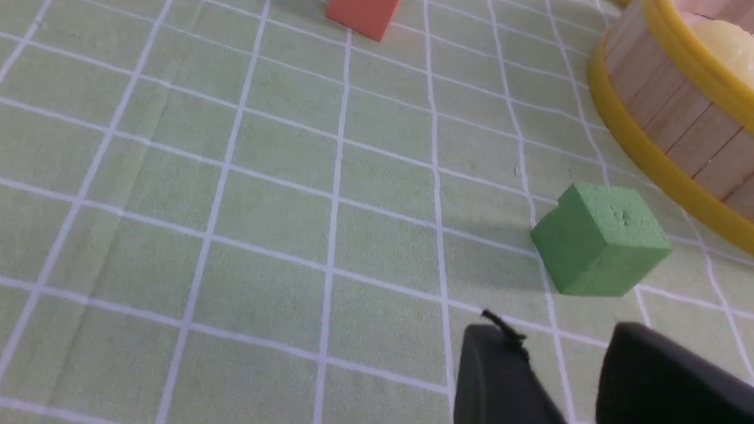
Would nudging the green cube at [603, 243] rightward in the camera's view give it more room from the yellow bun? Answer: no
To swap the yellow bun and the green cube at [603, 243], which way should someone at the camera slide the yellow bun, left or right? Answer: left
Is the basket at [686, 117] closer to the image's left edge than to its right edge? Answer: no
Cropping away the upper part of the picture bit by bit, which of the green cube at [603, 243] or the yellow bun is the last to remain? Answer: the green cube
